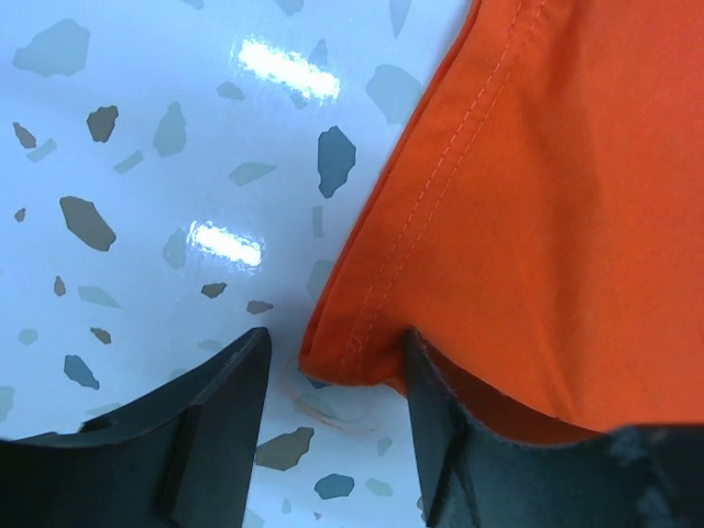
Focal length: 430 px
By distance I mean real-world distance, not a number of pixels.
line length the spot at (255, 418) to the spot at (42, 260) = 9 cm
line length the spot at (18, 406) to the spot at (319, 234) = 13 cm
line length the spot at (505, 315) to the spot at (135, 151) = 13 cm
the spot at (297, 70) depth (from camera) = 13 cm
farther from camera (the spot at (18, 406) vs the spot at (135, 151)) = the spot at (18, 406)
